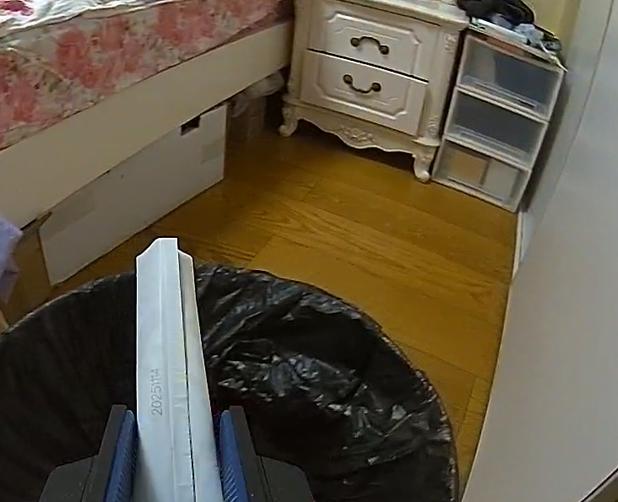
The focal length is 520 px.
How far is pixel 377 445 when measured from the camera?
0.280 meters

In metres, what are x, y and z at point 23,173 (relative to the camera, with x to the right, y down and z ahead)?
(-0.486, -0.145, 0.800)

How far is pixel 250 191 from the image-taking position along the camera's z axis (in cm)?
149.2

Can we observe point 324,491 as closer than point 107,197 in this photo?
Yes

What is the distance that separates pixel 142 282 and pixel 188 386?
0.037 m

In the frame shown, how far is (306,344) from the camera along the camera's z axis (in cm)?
33.5

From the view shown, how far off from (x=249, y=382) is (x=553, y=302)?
700 millimetres

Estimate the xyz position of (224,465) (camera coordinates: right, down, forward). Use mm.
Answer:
(-16, 45, 101)

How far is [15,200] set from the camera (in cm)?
80.7

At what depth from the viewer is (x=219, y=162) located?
1.469 metres

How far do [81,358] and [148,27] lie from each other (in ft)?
2.832

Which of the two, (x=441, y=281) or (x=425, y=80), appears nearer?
(x=441, y=281)

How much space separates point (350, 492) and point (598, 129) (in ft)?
2.852

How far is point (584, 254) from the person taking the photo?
0.745m

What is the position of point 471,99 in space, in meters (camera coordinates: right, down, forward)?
(0.538, -0.481, 1.571)

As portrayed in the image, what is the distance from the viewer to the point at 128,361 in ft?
1.088

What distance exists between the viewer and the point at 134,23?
921 mm

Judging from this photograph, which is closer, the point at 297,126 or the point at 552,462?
the point at 552,462

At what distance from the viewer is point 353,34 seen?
153.6 centimetres

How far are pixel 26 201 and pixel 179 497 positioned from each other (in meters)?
0.889

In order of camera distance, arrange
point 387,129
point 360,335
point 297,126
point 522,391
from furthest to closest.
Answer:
point 297,126
point 387,129
point 522,391
point 360,335

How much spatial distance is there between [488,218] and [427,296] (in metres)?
0.507

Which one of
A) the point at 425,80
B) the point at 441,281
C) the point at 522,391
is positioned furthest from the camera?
the point at 425,80
